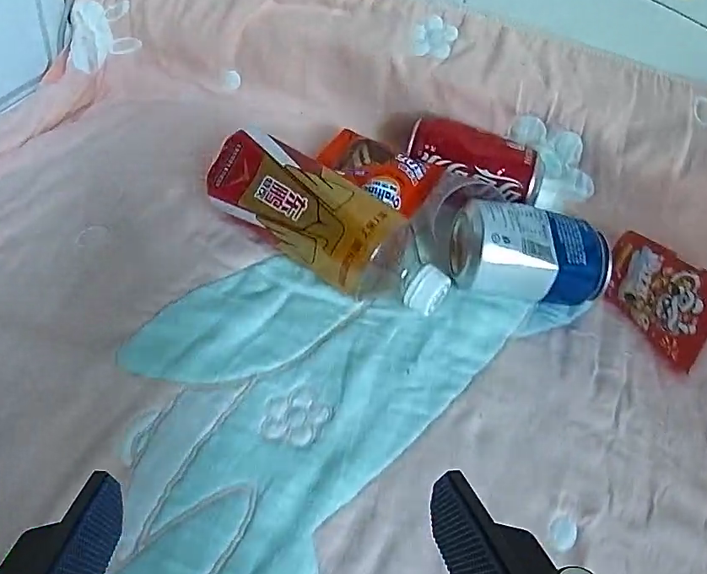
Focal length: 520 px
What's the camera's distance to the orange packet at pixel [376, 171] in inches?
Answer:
15.4
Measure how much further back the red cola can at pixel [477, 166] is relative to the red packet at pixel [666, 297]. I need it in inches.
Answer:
2.9
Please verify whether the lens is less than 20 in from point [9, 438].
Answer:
Yes.
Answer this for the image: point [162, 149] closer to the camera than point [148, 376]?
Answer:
No.
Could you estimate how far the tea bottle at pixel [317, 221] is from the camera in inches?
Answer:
12.7
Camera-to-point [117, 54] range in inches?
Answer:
20.5
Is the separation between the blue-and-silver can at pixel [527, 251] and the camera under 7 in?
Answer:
No.
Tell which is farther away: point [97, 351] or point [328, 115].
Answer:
point [328, 115]
